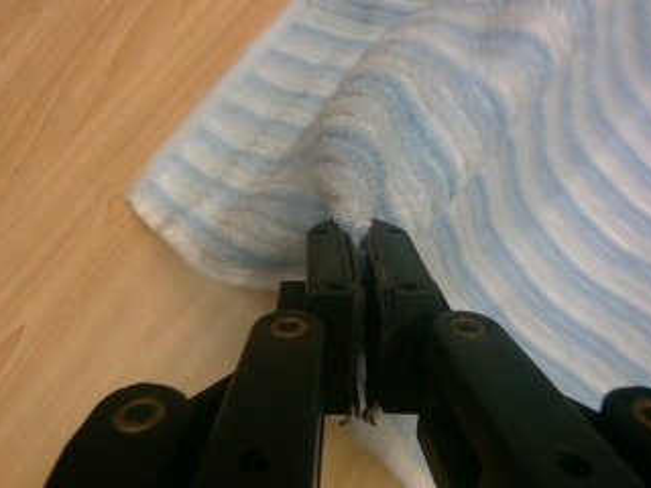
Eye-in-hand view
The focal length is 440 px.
> Can you estimate how far the spot at pixel (458, 299) is from the spot at pixel (540, 332)? Answer in cm. No need to be exact. Just the number.
3
> Is it more than 13 cm from the camera to the spot at pixel (407, 379)? Return a boolean.
false
> distance camera the spot at pixel (25, 27)
Answer in cm. No need to be exact. Just the number.
25
> Quick one: depth of the spot at pixel (458, 299)? Answer in cm. No need to be exact. Just the number.
18
